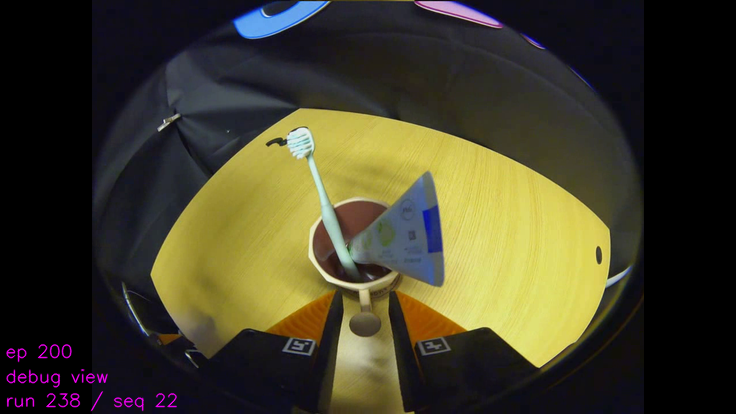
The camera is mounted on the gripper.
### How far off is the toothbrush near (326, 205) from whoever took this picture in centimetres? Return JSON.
{"result_cm": 13.6}

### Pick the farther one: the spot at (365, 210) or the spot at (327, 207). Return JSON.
{"result": "spot at (365, 210)"}

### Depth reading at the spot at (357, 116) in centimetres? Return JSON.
{"result_cm": 42.6}

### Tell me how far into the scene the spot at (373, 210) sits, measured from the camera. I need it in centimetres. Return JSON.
{"result_cm": 16.0}

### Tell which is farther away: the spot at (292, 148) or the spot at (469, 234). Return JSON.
{"result": "spot at (469, 234)"}

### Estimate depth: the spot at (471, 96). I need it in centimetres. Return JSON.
{"result_cm": 22.3}

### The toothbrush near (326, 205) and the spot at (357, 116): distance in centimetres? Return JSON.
{"result_cm": 39.1}

